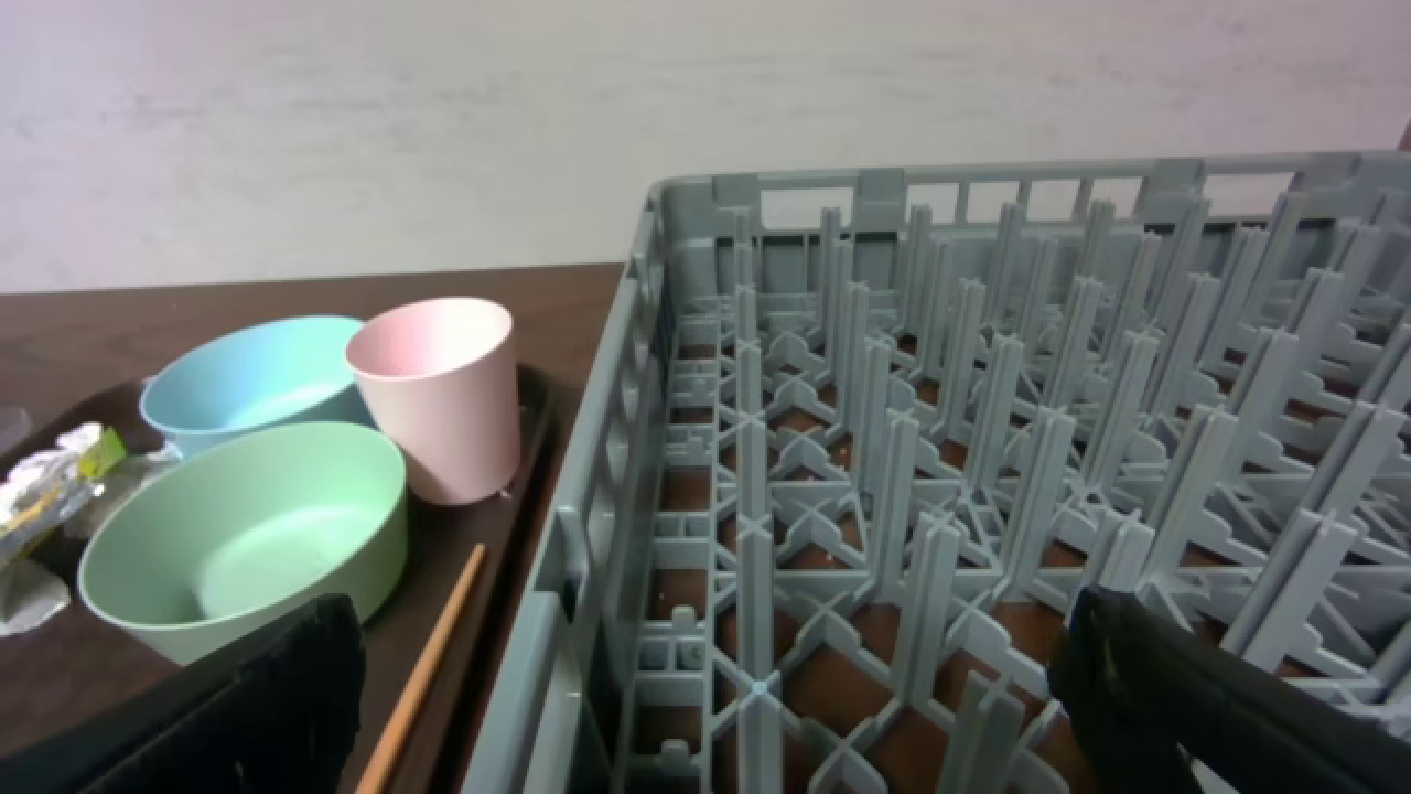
| the cup grasp width | 6.4cm |
| the cup long side | 10.0cm |
